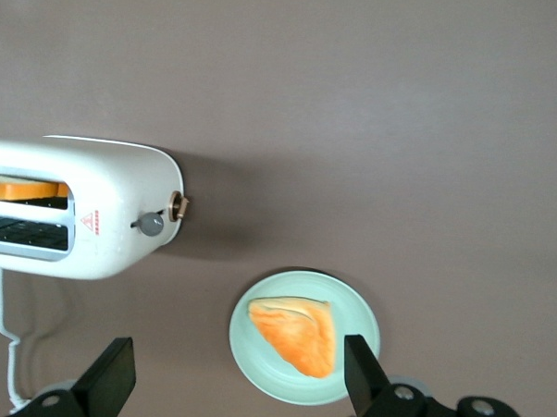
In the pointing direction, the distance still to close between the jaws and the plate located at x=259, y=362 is 32.8 centimetres.
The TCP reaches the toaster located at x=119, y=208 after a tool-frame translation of 12.7 centimetres to the left, 3.3 centimetres up and 18.3 centimetres forward.
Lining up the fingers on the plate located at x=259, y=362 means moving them 0.0 centimetres to the right and 20.6 centimetres down.
